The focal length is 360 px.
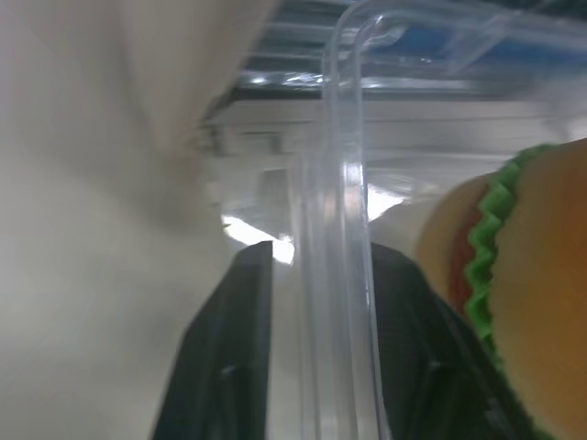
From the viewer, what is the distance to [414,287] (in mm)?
75

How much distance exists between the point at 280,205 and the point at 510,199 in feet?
0.24

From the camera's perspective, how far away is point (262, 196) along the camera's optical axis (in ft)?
0.44

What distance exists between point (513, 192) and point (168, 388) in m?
0.10

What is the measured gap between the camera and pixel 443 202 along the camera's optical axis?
130mm

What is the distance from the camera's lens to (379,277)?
82mm

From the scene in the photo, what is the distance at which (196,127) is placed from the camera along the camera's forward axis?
0.417 ft

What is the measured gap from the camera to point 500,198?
0.10 meters

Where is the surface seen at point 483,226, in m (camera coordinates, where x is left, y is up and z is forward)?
(-0.056, -0.002, 0.106)

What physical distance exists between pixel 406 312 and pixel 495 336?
0.04 m

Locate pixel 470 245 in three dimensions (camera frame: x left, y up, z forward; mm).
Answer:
(-54, -7, 111)

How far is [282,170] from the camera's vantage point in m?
0.13

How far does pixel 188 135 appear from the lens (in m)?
0.13

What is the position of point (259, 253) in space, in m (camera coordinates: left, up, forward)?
(0.008, -0.007, 0.085)

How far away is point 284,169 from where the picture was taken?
133 mm
